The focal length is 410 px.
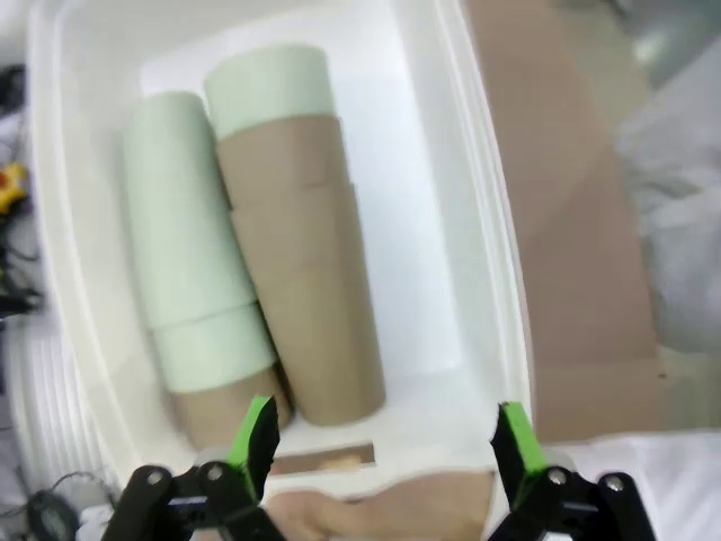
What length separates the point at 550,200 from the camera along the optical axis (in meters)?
0.433

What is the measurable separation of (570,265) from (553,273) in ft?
0.082

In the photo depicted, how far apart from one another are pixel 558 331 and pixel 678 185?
24.7 cm

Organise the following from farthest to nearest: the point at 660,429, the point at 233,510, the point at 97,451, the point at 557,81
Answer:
1. the point at 97,451
2. the point at 557,81
3. the point at 660,429
4. the point at 233,510

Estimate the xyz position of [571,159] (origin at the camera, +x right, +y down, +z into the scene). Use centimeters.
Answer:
(26.4, -15.5, 43.9)

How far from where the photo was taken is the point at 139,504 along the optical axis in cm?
7.6

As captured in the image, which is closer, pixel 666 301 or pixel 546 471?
pixel 546 471

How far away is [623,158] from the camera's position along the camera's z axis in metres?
0.465

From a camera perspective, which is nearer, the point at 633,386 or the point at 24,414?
the point at 633,386

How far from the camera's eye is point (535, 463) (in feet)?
0.298

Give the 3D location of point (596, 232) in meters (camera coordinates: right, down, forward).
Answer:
(0.284, -0.062, 0.425)

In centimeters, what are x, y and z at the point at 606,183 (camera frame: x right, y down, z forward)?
(31.2, -12.8, 43.3)

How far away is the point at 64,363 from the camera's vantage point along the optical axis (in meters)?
0.577

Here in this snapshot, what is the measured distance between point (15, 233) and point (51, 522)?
592 mm

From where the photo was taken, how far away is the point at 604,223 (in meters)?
0.426

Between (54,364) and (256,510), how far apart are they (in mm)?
737

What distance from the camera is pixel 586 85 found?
45.3 centimetres

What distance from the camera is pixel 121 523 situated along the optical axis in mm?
68

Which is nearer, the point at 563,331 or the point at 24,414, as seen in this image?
the point at 563,331

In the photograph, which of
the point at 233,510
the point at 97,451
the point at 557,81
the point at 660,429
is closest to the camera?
the point at 233,510

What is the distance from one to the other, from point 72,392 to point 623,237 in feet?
2.913

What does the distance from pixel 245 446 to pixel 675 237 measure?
51.3 cm

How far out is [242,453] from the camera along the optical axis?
0.104m
